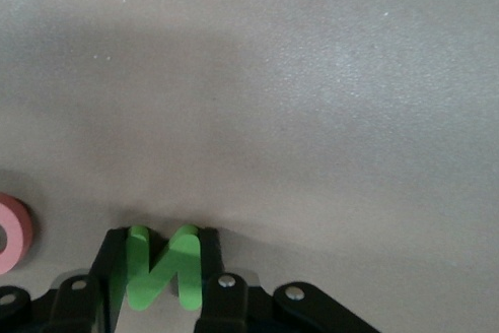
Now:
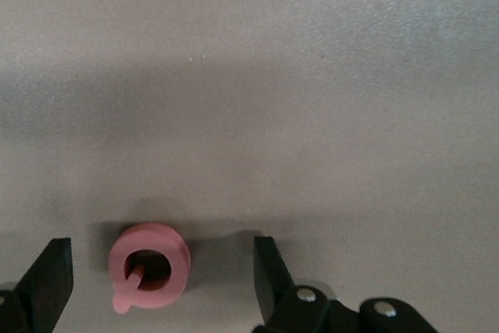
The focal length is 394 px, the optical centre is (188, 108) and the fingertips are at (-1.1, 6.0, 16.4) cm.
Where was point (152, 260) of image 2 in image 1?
out of view
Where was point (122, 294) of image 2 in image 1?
out of view
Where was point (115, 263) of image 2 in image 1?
out of view
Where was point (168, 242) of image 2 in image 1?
[12, 217]
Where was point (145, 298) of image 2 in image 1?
out of view
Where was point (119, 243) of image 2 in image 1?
out of view
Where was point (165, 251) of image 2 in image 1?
[6, 224]
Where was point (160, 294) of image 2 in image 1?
out of view
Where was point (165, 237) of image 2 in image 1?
[10, 210]
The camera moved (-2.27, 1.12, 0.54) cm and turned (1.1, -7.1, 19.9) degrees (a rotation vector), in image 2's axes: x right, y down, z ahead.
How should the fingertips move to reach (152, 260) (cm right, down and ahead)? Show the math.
In image 1: out of view, so can't triangulate
Depth by eye: about 16.2 cm
Right of the camera = (x - centre x) * depth / focal length = (152 - 188) * 16.2 / 394 = -1.5 cm
Down from the camera = (y - centre y) * depth / focal length = (260 - 108) * 16.2 / 394 = 6.2 cm
Offset = (right, down, depth) - fingertips = (-1.5, 6.2, 16.2) - (-1.1, 6.0, 16.4) = (-0.4, 0.2, -0.2) cm
Between the fingers? yes
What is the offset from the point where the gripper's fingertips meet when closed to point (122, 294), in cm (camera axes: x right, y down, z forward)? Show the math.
In image 1: out of view, so can't triangulate
Depth by eye: about 15.6 cm
Right of the camera = (x - centre x) * depth / focal length = (122 - 188) * 15.6 / 394 = -2.6 cm
Down from the camera = (y - centre y) * depth / focal length = (294 - 108) * 15.6 / 394 = 7.4 cm
Offset = (right, down, depth) - fingertips = (-2.6, 7.4, 15.6) - (-1.1, 6.0, 16.4) = (-1.5, 1.4, -0.8) cm
Between the fingers? maybe
